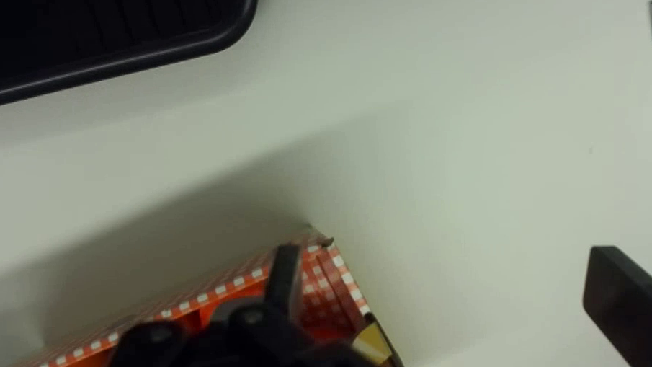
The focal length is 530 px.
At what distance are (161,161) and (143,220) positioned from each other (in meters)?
0.045

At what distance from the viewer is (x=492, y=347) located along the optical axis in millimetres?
398

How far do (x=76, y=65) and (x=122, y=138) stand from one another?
2.17 inches

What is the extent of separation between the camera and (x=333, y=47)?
1.120ft

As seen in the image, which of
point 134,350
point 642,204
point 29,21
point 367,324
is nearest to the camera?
point 134,350

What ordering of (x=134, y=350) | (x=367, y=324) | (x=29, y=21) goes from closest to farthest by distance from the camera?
(x=134, y=350), (x=367, y=324), (x=29, y=21)

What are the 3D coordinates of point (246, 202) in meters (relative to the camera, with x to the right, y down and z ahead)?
(-0.055, 0.013, 0.367)

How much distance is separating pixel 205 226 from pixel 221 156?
2.05 inches

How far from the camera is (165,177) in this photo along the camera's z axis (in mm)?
362

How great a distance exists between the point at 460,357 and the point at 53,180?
319 millimetres

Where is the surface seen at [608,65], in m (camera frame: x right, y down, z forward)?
(0.185, -0.077, 0.344)

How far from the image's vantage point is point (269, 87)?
348 millimetres

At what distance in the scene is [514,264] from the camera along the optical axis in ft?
1.248

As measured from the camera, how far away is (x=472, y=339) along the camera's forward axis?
39.6 cm

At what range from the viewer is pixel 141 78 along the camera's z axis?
1.135ft

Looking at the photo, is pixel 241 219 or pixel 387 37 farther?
pixel 241 219

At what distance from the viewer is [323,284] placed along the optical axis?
0.369m

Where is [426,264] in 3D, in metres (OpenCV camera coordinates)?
(0.073, 0.059, 0.380)

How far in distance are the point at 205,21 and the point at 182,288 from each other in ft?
0.584

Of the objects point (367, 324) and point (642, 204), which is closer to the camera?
point (367, 324)

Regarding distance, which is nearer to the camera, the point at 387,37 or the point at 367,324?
the point at 367,324

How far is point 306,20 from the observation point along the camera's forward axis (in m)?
0.337

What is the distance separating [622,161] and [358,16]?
20.6 centimetres
